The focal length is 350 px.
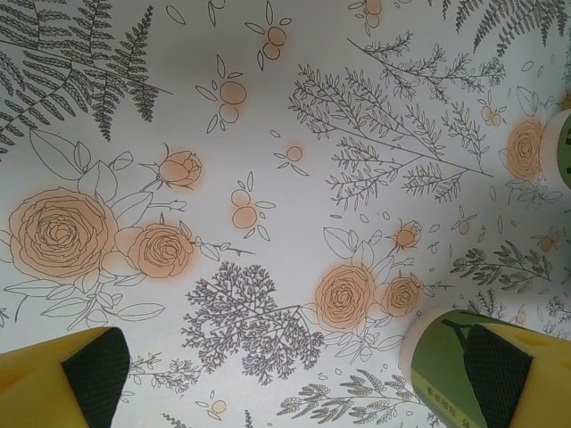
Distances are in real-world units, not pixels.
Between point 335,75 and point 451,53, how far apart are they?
84 mm

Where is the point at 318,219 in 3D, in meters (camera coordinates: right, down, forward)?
(0.016, 0.003, 0.193)

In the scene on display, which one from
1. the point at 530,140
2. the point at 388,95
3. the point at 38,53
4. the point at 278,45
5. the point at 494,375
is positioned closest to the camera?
the point at 494,375

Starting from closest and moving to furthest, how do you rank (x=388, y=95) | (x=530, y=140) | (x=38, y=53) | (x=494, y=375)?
(x=494, y=375), (x=38, y=53), (x=388, y=95), (x=530, y=140)

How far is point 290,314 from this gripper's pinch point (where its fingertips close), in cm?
10.2

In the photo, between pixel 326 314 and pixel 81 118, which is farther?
pixel 326 314

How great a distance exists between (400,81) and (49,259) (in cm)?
20.2

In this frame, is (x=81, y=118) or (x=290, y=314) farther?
(x=290, y=314)

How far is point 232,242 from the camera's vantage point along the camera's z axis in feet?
0.581

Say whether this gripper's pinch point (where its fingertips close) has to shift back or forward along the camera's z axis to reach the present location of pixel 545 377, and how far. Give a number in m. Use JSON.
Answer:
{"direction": "back", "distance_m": 0.028}

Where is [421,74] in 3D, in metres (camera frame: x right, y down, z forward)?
(0.080, -0.084, 0.208)

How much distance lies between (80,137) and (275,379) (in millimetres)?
157

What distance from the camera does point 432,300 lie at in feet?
0.758

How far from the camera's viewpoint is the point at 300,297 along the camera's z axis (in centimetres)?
19.5

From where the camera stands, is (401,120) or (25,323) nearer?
(25,323)

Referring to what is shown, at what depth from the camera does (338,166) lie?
194mm

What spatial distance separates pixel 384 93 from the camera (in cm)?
20.0

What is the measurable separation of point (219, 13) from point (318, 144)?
7.9 cm

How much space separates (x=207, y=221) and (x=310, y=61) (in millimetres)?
99

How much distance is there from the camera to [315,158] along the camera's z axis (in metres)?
0.188

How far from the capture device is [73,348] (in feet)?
0.255

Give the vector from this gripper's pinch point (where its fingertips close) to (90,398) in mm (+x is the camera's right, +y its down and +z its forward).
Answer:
(-47, 8, -15)

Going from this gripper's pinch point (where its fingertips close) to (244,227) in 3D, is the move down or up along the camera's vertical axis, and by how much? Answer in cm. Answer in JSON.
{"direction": "up", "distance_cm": 2.8}

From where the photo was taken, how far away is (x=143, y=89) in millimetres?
154

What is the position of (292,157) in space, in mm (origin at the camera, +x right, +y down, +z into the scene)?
(2, -30, 184)

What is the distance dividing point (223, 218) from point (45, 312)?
88 mm

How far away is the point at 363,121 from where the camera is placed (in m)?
0.197
